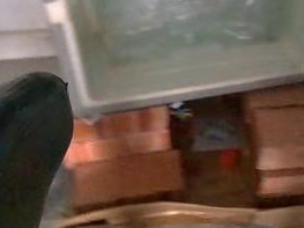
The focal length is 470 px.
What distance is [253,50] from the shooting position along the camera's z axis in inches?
33.89

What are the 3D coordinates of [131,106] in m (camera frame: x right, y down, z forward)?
(-0.036, -0.013, 0.822)

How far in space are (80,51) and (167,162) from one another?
0.999 ft

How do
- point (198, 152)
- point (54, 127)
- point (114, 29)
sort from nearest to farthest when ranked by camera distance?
point (54, 127) → point (114, 29) → point (198, 152)

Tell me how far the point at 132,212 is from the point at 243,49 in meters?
0.360

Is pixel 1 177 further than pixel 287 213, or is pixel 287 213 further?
pixel 287 213

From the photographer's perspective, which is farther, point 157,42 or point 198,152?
point 198,152

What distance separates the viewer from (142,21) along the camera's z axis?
81.5 cm

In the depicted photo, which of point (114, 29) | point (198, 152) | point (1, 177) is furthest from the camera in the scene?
point (198, 152)

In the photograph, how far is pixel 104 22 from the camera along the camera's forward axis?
31.91 inches

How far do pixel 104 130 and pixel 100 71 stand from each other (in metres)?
0.118

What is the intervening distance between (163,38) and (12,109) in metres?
0.780

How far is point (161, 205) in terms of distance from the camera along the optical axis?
855 mm

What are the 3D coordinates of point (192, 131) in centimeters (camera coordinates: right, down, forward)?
(8.8, 3.6, 103.0)

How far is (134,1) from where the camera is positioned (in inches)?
30.82

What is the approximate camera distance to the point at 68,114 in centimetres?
10.5

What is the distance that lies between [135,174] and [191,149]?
15.1cm

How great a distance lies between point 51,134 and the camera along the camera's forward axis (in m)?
0.094

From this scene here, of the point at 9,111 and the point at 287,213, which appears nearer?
the point at 9,111

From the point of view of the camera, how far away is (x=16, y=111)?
0.256ft

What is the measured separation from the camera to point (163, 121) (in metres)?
0.884

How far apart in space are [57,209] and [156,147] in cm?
22.5

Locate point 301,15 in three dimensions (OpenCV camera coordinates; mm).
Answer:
(258, -170, 787)
